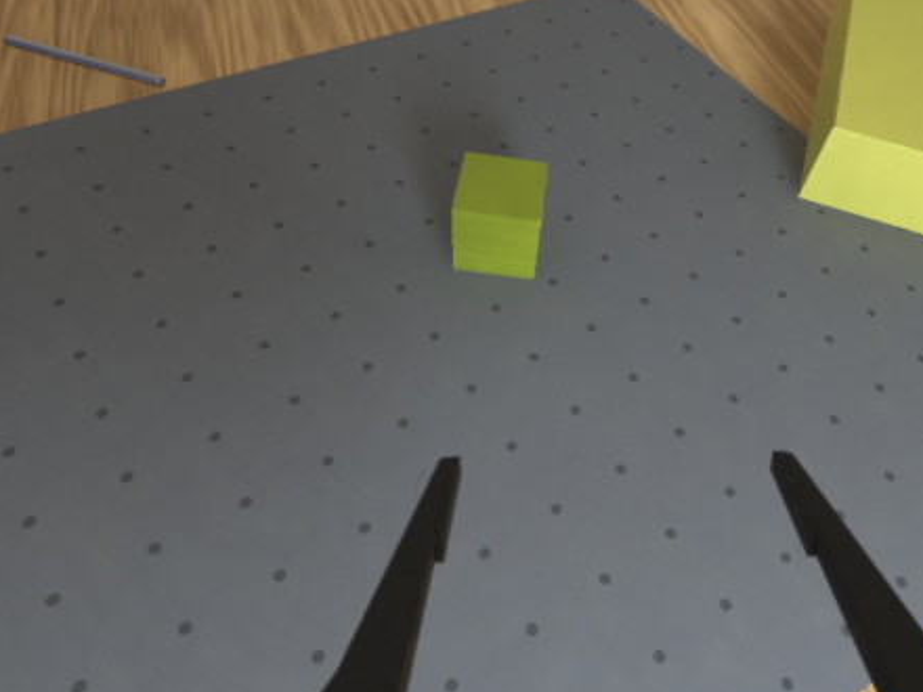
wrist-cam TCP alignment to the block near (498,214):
3 cm to the left and 2 cm up
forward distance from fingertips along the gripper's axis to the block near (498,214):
12 cm
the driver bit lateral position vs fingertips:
22 cm to the left
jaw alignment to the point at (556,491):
1 cm to the left and 5 cm down
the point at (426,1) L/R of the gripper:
Left
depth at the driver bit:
30 cm
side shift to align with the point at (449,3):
7 cm to the left
